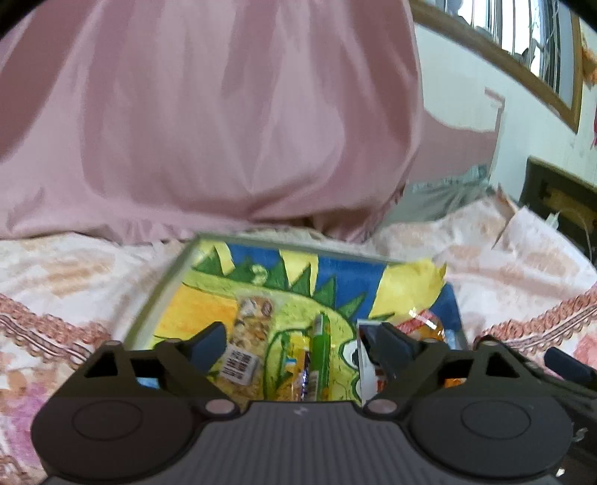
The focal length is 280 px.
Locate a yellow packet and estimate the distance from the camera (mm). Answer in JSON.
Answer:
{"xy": [295, 369], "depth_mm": 247}

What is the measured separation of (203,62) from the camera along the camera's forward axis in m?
0.339

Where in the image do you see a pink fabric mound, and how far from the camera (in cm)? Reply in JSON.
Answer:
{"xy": [209, 123], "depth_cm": 40.0}

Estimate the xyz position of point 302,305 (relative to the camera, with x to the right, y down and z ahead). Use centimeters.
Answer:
(0.1, 5.7, 33.5)

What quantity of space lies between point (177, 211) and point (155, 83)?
0.795 ft

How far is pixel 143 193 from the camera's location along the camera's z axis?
1.455 feet

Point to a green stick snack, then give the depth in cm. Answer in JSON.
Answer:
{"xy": [320, 351], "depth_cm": 25.8}

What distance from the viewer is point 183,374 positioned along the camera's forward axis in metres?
0.073

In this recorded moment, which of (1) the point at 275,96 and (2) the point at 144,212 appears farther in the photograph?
(2) the point at 144,212

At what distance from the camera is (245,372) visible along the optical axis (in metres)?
0.218

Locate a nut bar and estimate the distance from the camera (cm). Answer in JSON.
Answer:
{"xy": [248, 336], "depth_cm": 24.9}

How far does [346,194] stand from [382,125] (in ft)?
0.439

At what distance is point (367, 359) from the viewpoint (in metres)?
0.276

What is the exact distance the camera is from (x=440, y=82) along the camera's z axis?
0.520 metres

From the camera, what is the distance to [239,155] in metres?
0.442

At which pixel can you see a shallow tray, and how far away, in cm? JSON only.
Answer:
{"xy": [164, 287], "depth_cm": 29.6}

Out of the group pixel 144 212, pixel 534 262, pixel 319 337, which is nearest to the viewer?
pixel 319 337

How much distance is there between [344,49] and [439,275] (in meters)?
0.391

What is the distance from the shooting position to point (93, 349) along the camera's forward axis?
0.653 ft

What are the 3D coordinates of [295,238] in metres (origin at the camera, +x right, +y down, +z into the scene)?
(-0.012, -0.037, 0.523)

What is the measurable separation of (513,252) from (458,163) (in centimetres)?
37.2

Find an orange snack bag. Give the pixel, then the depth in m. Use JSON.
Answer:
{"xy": [425, 325], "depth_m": 0.264}
